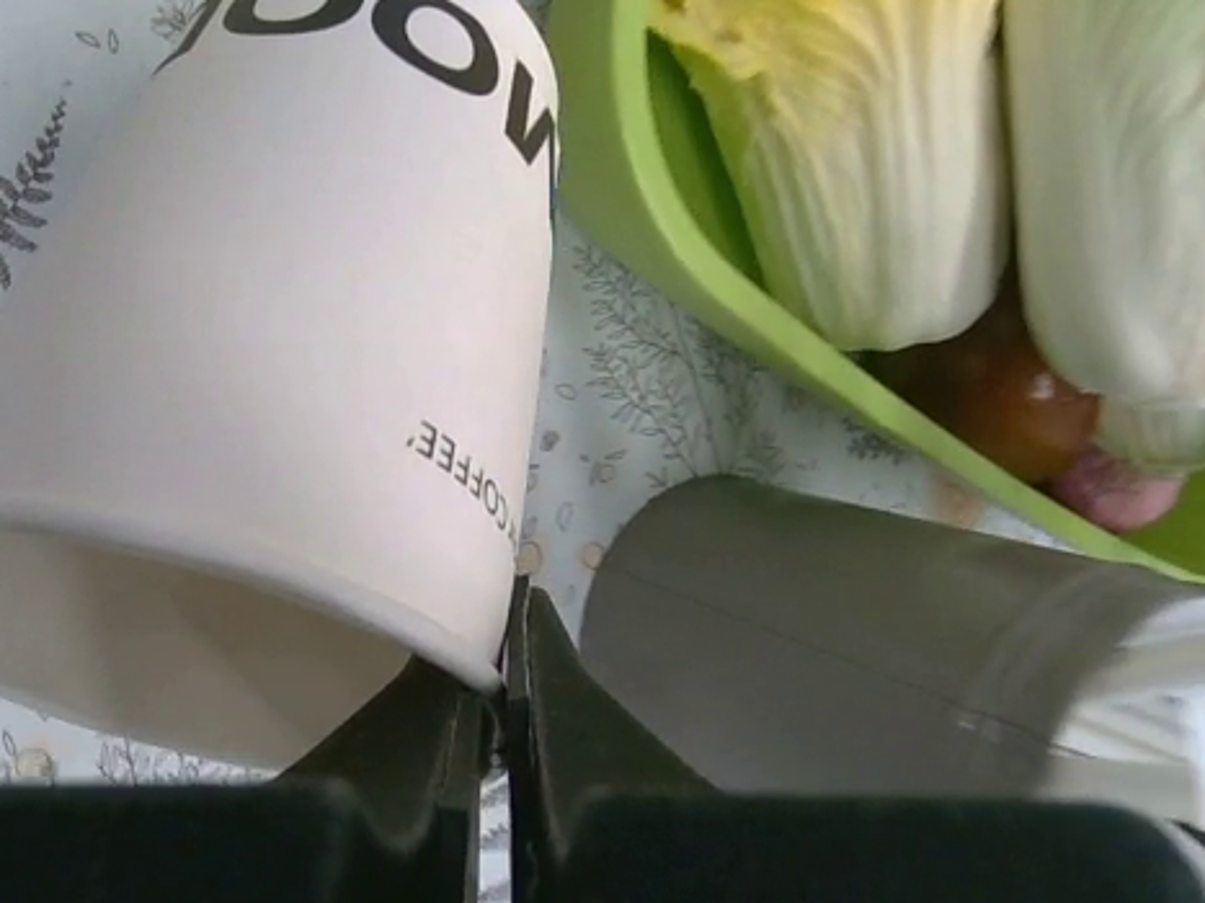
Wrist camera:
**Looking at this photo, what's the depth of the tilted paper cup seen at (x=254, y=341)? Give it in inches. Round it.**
4 in

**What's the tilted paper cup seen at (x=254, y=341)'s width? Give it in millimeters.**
64 mm

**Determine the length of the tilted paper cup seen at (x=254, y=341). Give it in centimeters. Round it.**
12 cm

